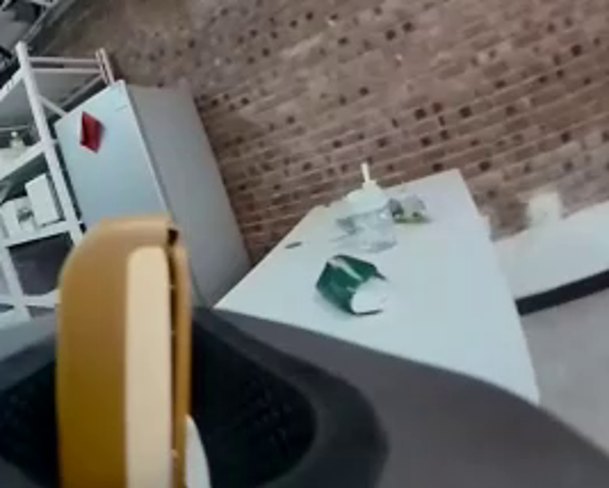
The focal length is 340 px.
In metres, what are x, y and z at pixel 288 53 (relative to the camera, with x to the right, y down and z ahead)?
(-0.025, -0.886, 1.519)

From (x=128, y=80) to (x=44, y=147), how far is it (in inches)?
30.31

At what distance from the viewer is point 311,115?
161.6cm

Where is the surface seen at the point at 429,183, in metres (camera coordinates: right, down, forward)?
(0.472, -0.205, 1.357)

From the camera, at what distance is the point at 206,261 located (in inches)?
59.44

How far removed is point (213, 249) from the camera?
1.572m

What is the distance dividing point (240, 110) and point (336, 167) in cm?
56.0

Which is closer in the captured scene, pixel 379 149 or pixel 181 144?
pixel 181 144

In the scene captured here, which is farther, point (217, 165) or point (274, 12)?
point (217, 165)

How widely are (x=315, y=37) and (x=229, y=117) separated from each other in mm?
601

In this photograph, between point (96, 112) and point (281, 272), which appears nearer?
point (281, 272)

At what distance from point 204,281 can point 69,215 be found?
0.735 metres

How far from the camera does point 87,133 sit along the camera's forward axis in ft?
4.015

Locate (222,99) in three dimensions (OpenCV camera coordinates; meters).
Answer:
(-0.396, -0.749, 1.680)

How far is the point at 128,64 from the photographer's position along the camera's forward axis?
172.8 centimetres

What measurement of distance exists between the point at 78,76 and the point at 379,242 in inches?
73.48

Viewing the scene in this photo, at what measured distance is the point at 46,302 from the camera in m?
1.741

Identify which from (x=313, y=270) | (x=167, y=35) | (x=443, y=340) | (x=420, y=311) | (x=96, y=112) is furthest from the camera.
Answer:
(x=167, y=35)

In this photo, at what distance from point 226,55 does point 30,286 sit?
194.5 centimetres

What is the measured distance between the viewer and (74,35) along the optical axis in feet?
5.688

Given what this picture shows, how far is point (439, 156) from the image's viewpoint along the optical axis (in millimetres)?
1561

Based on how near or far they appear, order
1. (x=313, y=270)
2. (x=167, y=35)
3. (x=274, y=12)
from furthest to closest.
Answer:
(x=167, y=35) > (x=274, y=12) > (x=313, y=270)

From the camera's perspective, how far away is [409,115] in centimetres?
152.0
